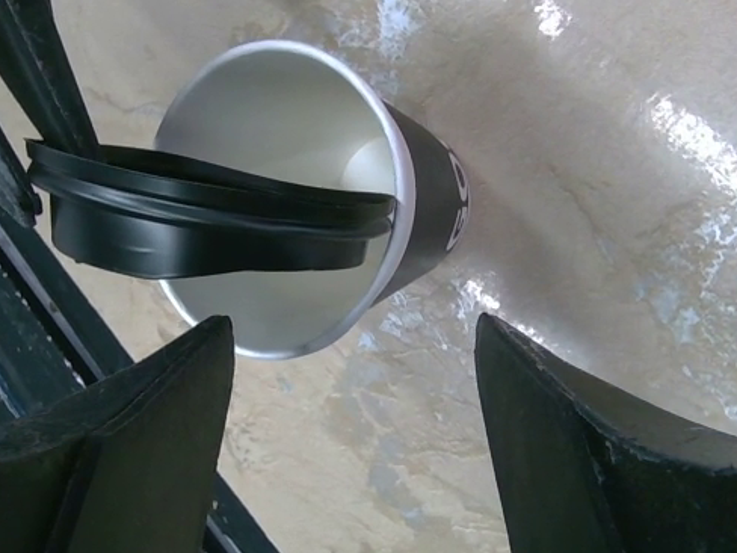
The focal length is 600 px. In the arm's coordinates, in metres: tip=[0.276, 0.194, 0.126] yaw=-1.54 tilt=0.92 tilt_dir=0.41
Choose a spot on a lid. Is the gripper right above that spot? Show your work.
Lid: pixel (210, 210)
Where the gripper would land: (476, 288)
Gap right in the image ≈ -0.012 m
Gap up in the image ≈ 0.028 m
Image right, in the arm's axes = (cos(yaw), sin(yaw)) = (cos(-1.54), sin(-1.54)) = (0.031, -1.000)
Image up, in the arm's axes = (-sin(yaw), cos(yaw)) = (1.000, 0.031)
Move = gap right * image right + gap up * image up = -0.012 * (0.031, -1.000) + 0.028 * (1.000, 0.031) = (0.028, 0.013) m
Target = tip + move = (0.276, 0.194) + (0.028, 0.013) = (0.304, 0.207) m
Length of the move = sqrt(0.028^2 + 0.013^2) = 0.031 m
Lined up (within 0.02 m)? 0.031 >= 0.02, so no
